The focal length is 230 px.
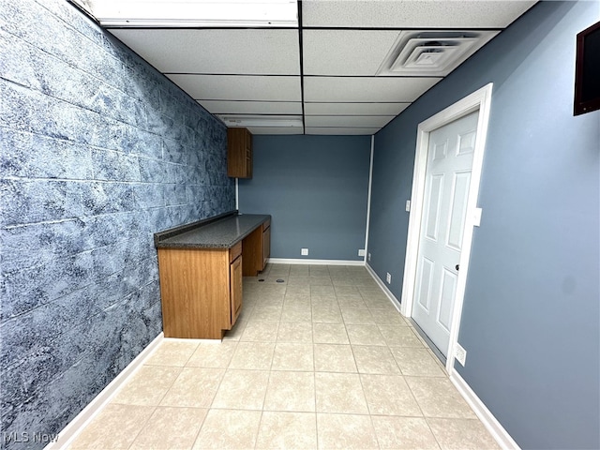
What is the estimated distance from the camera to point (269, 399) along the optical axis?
1.51m

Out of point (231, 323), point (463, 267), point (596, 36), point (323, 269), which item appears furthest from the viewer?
point (323, 269)

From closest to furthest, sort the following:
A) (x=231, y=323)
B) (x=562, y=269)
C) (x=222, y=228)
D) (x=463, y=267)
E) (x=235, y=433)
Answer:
(x=562, y=269) → (x=235, y=433) → (x=463, y=267) → (x=231, y=323) → (x=222, y=228)

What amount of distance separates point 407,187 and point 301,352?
203 centimetres

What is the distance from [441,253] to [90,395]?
2668mm

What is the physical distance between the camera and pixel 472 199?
5.03 feet

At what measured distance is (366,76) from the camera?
1855mm

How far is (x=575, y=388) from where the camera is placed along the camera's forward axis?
3.06ft

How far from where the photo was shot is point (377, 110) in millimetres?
2658

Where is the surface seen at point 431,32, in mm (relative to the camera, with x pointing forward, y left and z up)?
(1335, -756, 1105)

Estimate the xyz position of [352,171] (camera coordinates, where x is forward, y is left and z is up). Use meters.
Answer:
(4.09, -0.93, 0.95)

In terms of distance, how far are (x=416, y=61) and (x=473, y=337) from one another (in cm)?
191

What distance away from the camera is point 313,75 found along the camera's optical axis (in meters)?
1.85

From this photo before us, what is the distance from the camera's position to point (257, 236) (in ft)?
11.8

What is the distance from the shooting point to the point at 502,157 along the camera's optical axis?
1.31m

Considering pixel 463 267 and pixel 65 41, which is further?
pixel 463 267

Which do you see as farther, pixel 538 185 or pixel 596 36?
pixel 538 185

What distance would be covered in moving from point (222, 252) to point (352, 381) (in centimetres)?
140

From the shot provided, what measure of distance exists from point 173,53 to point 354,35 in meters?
1.22

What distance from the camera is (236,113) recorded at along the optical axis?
2914 millimetres

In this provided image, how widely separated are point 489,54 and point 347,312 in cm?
246

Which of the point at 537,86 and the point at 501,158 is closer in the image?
the point at 537,86

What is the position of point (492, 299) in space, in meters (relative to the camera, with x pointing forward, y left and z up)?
(1.37, -1.13, -0.44)
